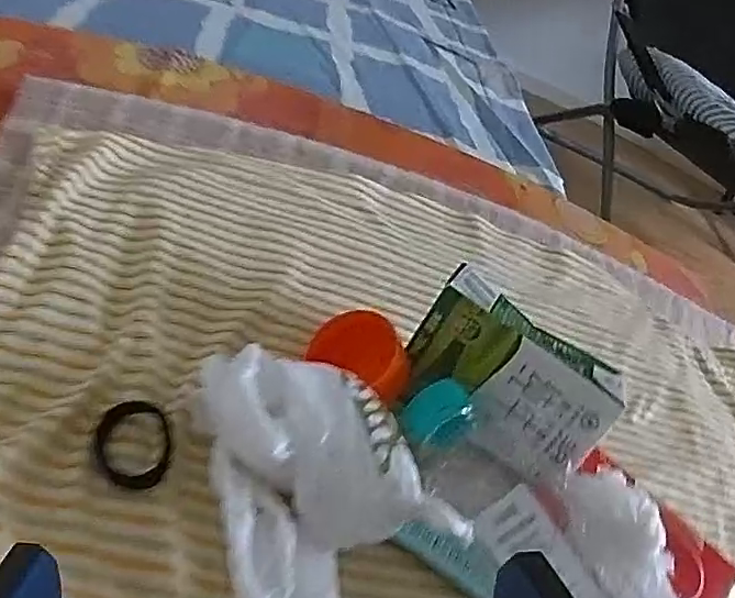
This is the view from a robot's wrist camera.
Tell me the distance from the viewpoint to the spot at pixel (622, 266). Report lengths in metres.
About 0.556 m
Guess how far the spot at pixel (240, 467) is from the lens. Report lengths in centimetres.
About 24.1 cm
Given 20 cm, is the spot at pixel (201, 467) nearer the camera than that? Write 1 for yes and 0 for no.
0
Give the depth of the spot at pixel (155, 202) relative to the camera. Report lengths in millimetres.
About 364 mm
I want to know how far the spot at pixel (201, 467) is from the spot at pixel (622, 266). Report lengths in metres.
About 0.423 m
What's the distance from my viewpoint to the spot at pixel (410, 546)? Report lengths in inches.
About 10.8 in
